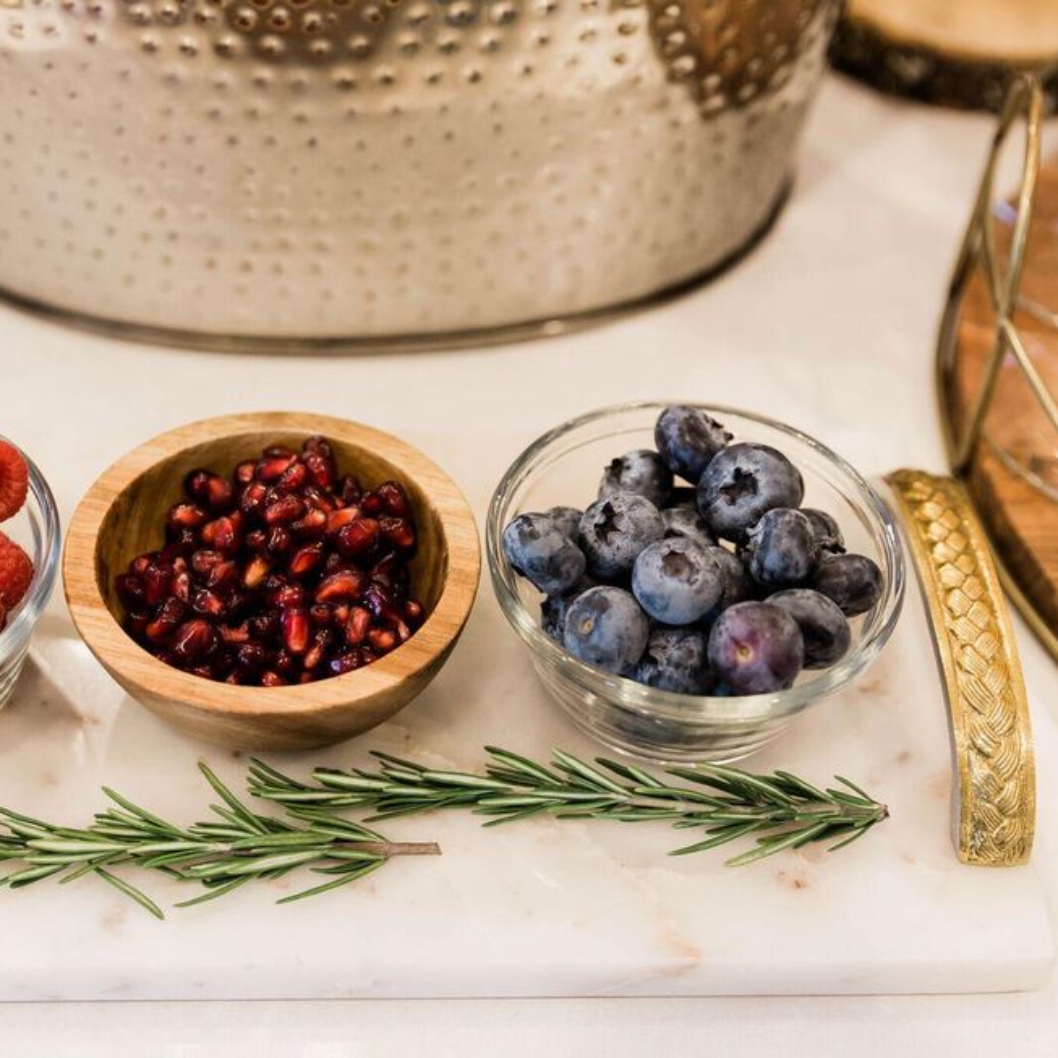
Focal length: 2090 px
Looking through the camera, the glass bowl of blueberries at x=691, y=575 is about 469 mm away.
The Euclidean distance from the glass bowl of blueberries at x=691, y=575 to the rosemary sprig at x=114, y=848 measures 145 mm.
The camera sees the wooden bowl of pomegranate seeds at x=271, y=577 at a depth of 506 mm.
Measured point to point, the wooden bowl of pomegranate seeds at x=271, y=577 and the wooden bowl at x=268, y=707 are 46 mm apart.
The z-distance from the camera to point x=666, y=823 is 495 mm.
